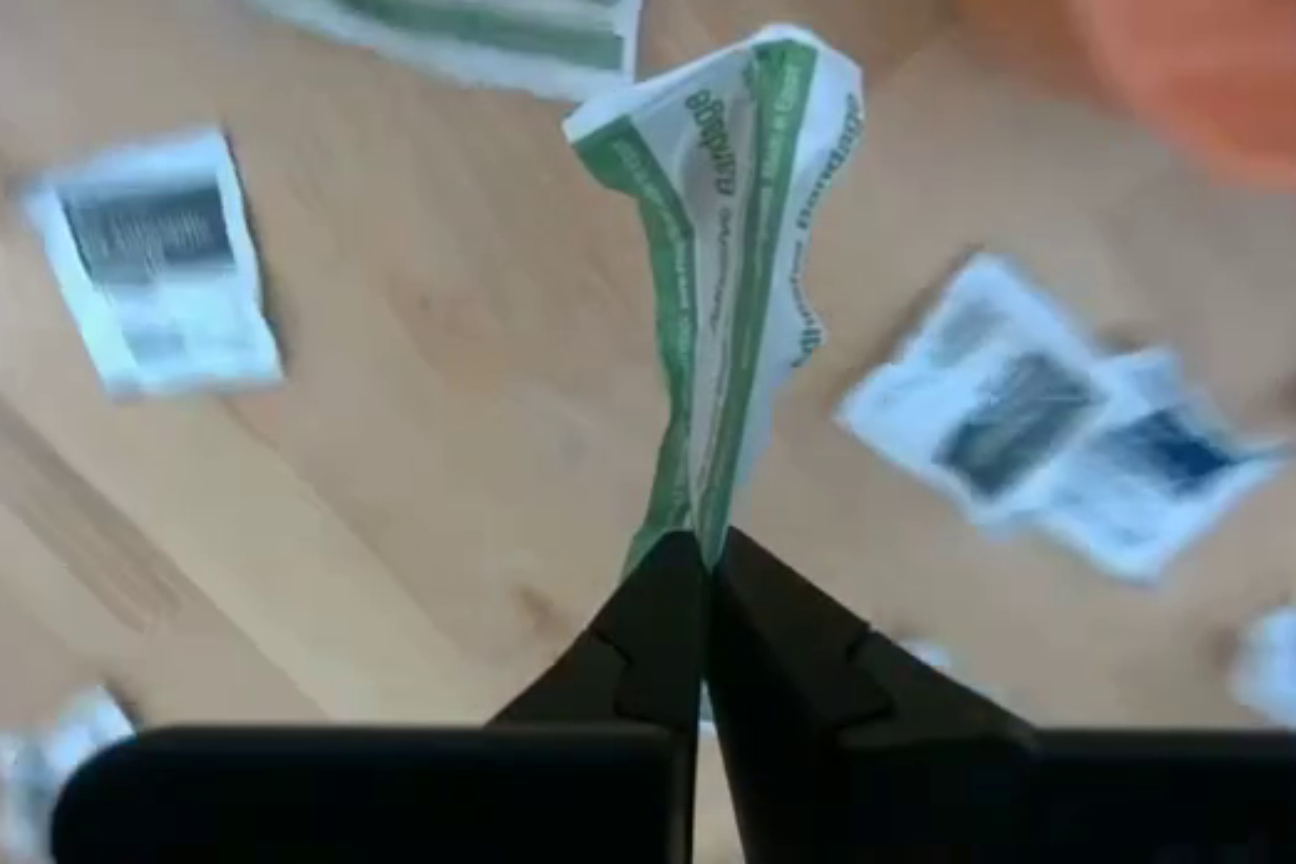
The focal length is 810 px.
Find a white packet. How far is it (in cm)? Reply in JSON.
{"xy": [135, 214], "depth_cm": 18.0}
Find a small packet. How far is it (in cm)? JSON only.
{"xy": [1155, 477], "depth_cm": 18.9}
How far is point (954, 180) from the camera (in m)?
0.17
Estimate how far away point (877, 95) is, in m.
0.17
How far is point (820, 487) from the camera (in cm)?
19.8
